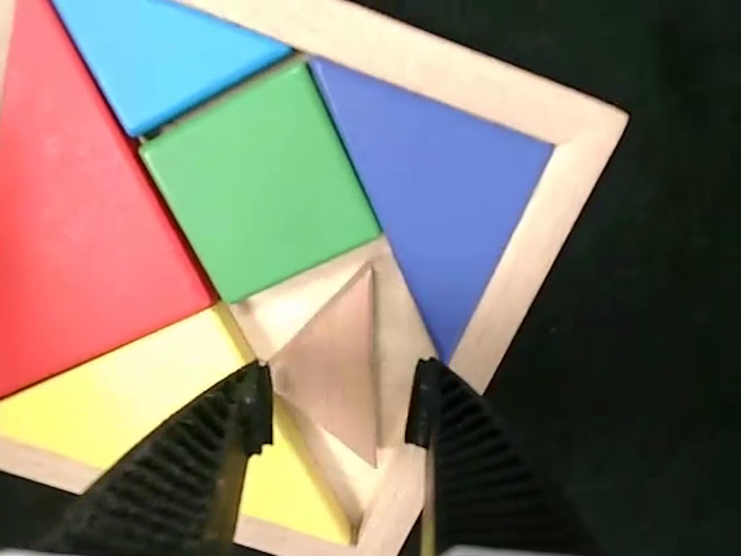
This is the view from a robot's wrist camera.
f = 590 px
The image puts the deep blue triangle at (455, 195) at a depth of 4.6in.
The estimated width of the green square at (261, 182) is 1.4in.
